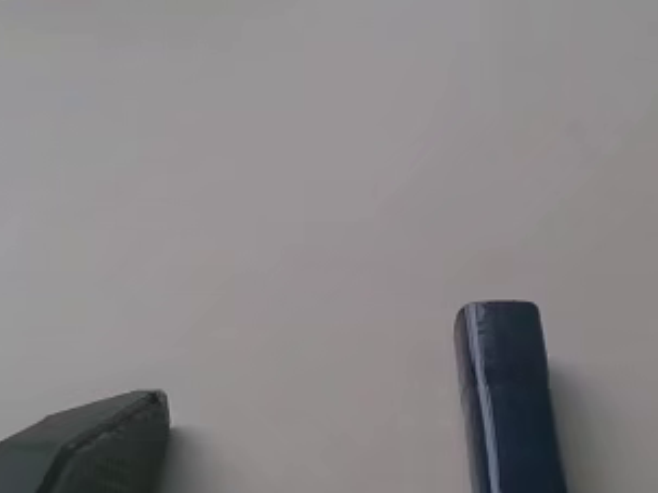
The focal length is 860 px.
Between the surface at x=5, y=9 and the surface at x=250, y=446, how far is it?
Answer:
About 10.8 cm.
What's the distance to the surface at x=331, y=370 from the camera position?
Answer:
About 11.0 cm.
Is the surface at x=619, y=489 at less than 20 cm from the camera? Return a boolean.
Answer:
True
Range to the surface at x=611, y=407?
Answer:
About 10.6 cm.
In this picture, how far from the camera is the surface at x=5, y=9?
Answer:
About 17.0 cm.
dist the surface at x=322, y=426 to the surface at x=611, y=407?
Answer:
About 3.7 cm.
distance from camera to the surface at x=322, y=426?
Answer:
About 10.5 cm.
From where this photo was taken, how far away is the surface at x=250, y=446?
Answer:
About 10.3 cm.
